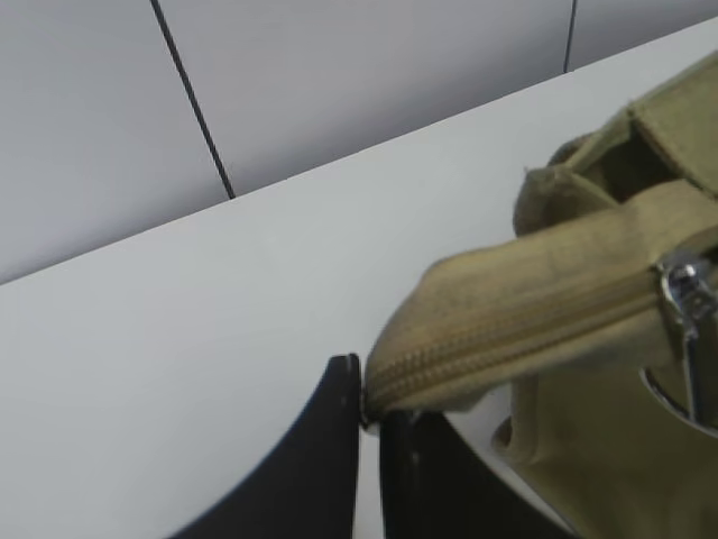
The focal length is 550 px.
Prompt: Which one's further back, the spot at (341, 163) or the spot at (549, 210)? Reply in plain English.
Response: The spot at (341, 163) is the farther one.

Prompt: How much distance separates the camera from the spot at (278, 103)? A rough figure will do. Reply in plain English.
Response: Approximately 19 inches.

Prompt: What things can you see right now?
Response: A khaki fabric bag, a white surface, dark gripper fingers

Prompt: Report the depth value at the point at (505, 338). A rough figure will do. Reply in plain English.
Response: The camera is 4 inches from the point at (505, 338).

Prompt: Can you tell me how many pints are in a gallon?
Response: Eight pints

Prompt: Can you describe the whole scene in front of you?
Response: I see a plain white surface with a grey panelled background behind it. On the right is a khaki fabric item that looks like a bag, with a shiny metal piece on it. Part of it reaches toward the dark gripper fingers at the bottom of the view.

Prompt: what is distance of the spot at (273, 90) to the camera
A rough figure will do. Reply in plain English.
Response: About 18 inches.

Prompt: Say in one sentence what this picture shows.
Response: A khaki fabric bag with a shiny metal fitting lies on a white surface, with part of it at the tips of a dark gripper.

